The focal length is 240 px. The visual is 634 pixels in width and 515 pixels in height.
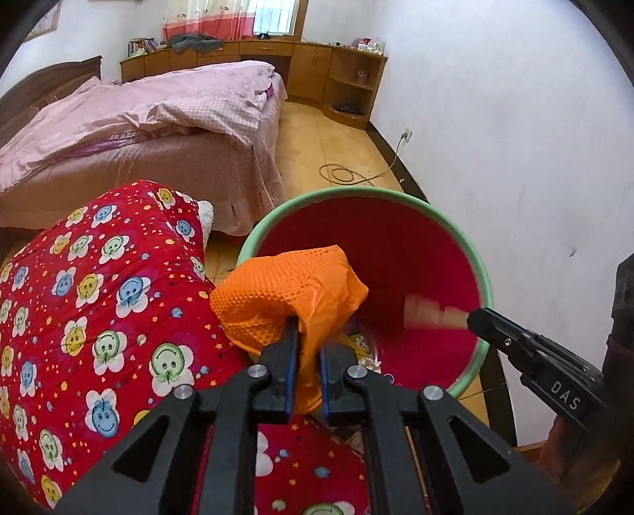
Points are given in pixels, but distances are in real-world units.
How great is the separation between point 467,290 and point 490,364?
0.787m

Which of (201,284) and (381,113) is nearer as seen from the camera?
(201,284)

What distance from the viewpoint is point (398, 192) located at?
0.866 feet

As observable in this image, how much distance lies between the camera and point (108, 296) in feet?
0.502

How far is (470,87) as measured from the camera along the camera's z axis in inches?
29.45

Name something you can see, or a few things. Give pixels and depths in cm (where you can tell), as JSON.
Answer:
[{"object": "orange bag", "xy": [289, 289], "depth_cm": 11.1}, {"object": "red quilt", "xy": [99, 296]}]

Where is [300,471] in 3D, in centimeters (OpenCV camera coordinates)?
(-0.8, 12.6, 10.7)

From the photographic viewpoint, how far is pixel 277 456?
11.1 cm

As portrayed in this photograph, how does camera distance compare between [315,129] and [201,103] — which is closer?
[201,103]

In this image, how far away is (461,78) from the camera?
2.568 ft

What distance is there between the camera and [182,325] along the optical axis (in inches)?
5.99

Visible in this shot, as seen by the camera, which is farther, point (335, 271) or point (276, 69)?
point (276, 69)

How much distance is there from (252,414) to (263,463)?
0.285 ft

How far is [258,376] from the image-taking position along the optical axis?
0.246ft

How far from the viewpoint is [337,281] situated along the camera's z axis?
4.77 inches

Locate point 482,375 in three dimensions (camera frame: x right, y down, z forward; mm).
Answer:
(667, 449, 722)

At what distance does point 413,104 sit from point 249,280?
5.544 feet

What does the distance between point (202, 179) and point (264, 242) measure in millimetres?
571
